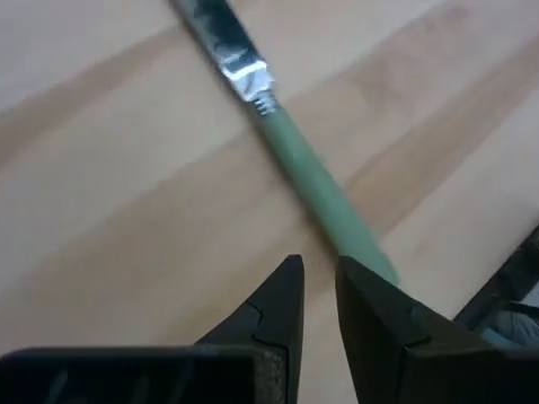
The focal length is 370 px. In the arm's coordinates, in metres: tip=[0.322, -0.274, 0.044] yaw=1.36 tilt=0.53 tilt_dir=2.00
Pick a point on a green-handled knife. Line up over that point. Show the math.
Green-handled knife: at (214, 24)
Going straight down, the gripper lands at: (262, 248)
Offset right in the image ~ -0.019 m
Offset up in the image ~ 0.090 m
Image right, in the arm's axes = (cos(yaw), sin(yaw)) = (cos(1.36), sin(1.36)) = (0.209, 0.978)
Image up, in the arm's axes = (-sin(yaw), cos(yaw)) = (-0.978, 0.209)
Move = offset right * image right + offset up * image up = -0.019 * (0.209, 0.978) + 0.090 * (-0.978, 0.209) = (-0.092, 0.000) m
New position = tip + move = (0.322, -0.274) + (-0.092, 0.000) = (0.230, -0.274) m
Length of the move = sqrt((-0.092)**2 + 0.000**2) = 0.092 m
Already lined up (within 0.02 m)? 0.092 >= 0.02, so no
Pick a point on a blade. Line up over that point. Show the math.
Blade: at (250, 82)
Going straight down, the gripper lands at: (262, 248)
Offset right in the image ~ -0.005 m
Offset up in the image ~ 0.067 m
Image right, in the arm's axes = (cos(yaw), sin(yaw)) = (cos(1.36), sin(1.36)) = (0.209, 0.978)
Image up, in the arm's axes = (-sin(yaw), cos(yaw)) = (-0.978, 0.209)
Move = offset right * image right + offset up * image up = -0.005 * (0.209, 0.978) + 0.067 * (-0.978, 0.209) = (-0.067, 0.009) m
New position = tip + move = (0.322, -0.274) + (-0.067, 0.009) = (0.255, -0.265) m
Length of the move = sqrt((-0.067)**2 + 0.009**2) = 0.068 m
Already lined up (within 0.02 m)? 0.068 >= 0.02, so no
